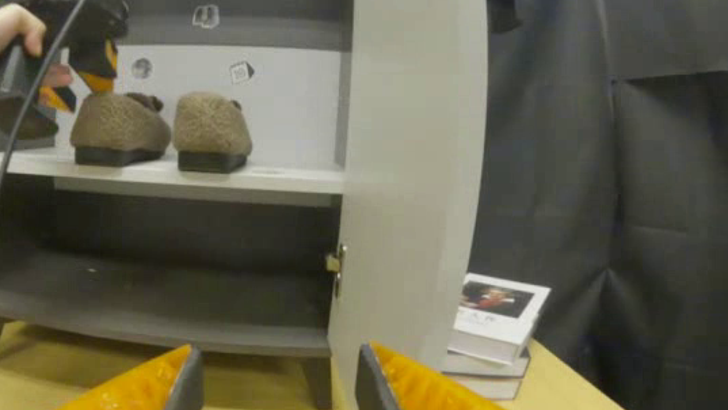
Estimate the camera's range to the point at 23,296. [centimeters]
41.4
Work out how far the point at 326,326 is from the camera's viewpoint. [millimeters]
499
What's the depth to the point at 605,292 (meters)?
1.100
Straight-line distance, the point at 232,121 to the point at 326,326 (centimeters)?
28.8
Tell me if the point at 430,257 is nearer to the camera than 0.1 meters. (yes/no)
No.
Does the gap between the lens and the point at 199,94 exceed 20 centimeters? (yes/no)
Yes.
